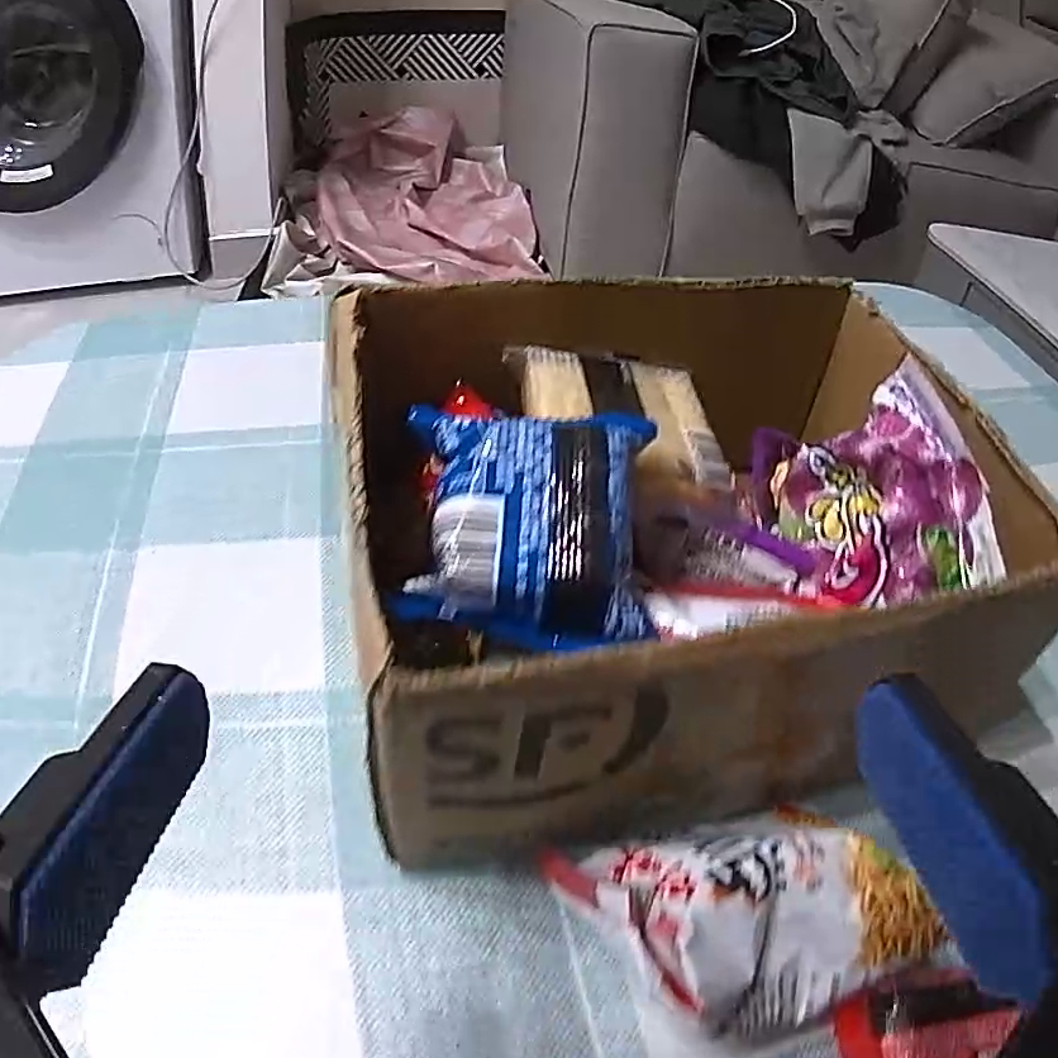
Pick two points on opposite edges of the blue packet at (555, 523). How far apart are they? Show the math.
True size ≈ 4.6 cm
Edge pixels: (432, 521), (632, 525)
Apparent size = √((632 - 432)² + (525 - 521)²) = 200 px
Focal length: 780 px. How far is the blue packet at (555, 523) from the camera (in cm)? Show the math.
Depth = focal length × true size / apparent size = 780 × 4.6 / 200 = 17.9 cm
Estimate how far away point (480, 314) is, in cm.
26.3
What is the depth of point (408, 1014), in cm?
16.5
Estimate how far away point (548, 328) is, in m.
0.272
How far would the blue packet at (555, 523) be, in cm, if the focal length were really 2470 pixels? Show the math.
Depth = focal length × true size / apparent size = 2470 × 4.6 / 200 = 56.8 cm
